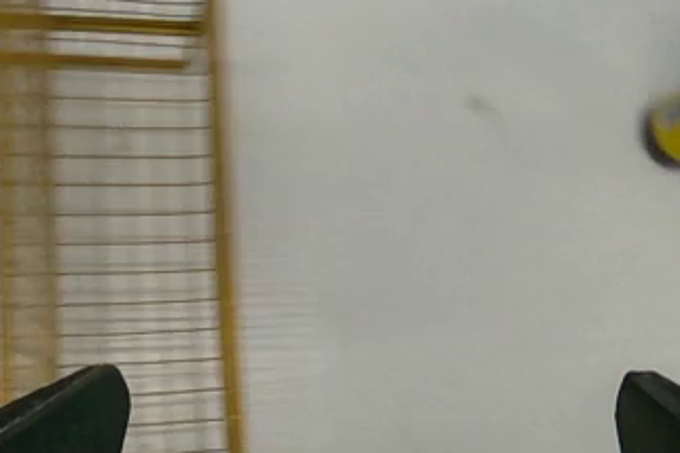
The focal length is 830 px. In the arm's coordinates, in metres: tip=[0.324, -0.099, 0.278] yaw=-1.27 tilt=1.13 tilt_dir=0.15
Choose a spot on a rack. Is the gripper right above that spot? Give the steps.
Rack: pixel (11, 193)
Spot straight below the gripper: (220, 442)
Offset right in the picture ≈ -0.103 m
Offset up in the picture ≈ 0.113 m
Picture right, in the arm's axes = (cos(yaw), sin(yaw)) = (cos(-1.27), sin(-1.27)) = (0.296, -0.955)
Picture up, in the arm's axes = (-sin(yaw), cos(yaw)) = (0.955, 0.296)
Move = offset right × picture right + offset up × picture up = -0.103 × (0.296, -0.955) + 0.113 × (0.955, 0.296) = (0.077, 0.132) m
New position = tip + move = (0.324, -0.099) + (0.077, 0.132) = (0.401, 0.033) m
Distance to move = √(0.077² + 0.132²) = 0.153 m
Lined up (within 0.02 m)? 0.153 ≥ 0.02, so no
